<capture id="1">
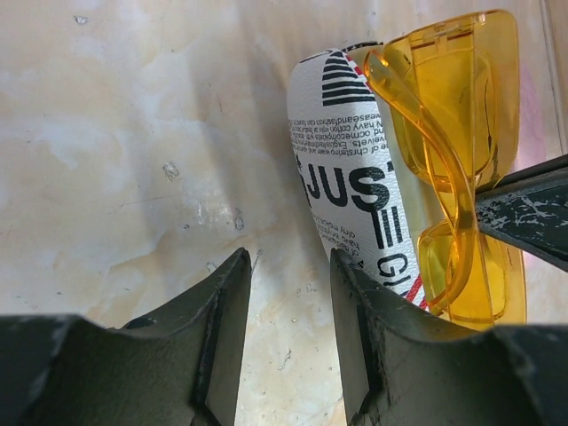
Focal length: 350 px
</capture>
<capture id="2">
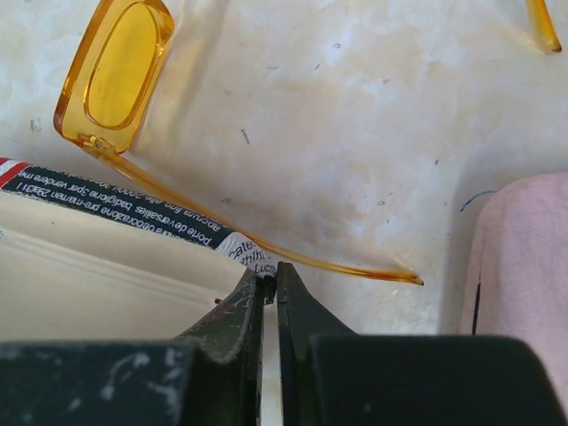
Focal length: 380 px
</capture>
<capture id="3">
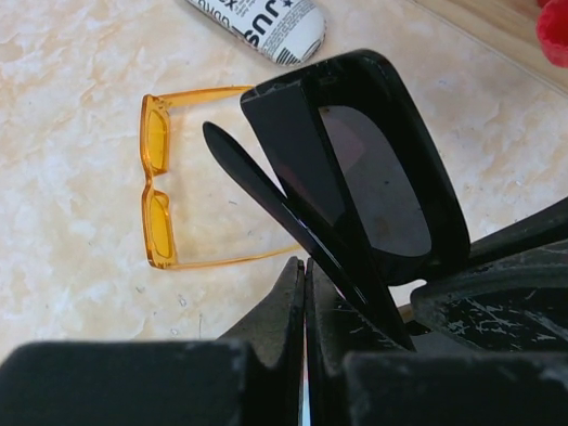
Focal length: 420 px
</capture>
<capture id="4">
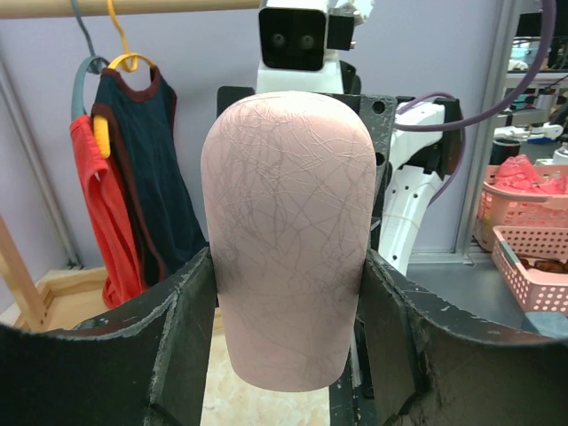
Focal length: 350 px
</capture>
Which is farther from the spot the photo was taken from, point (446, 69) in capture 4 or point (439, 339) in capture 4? point (446, 69) in capture 4
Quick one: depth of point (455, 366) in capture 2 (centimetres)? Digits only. 3.2
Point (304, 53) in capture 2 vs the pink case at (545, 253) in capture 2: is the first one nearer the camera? no
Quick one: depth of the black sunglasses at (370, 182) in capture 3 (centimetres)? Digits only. 9.6
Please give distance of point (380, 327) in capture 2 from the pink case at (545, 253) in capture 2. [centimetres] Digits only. 7.0
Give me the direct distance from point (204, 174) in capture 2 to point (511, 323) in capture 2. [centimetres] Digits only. 13.3
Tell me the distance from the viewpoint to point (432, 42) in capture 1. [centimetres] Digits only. 11.1
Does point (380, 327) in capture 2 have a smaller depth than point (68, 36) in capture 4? yes
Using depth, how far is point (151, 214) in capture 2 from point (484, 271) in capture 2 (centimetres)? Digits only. 11.5
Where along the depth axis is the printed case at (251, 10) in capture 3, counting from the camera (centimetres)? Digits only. 36.6
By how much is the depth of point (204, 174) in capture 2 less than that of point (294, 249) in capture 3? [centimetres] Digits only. 17.8
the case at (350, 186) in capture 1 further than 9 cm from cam yes
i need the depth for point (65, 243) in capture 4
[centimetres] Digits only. 91.0
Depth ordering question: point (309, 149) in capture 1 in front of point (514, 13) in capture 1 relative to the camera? yes
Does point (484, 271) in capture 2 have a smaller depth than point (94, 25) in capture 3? yes
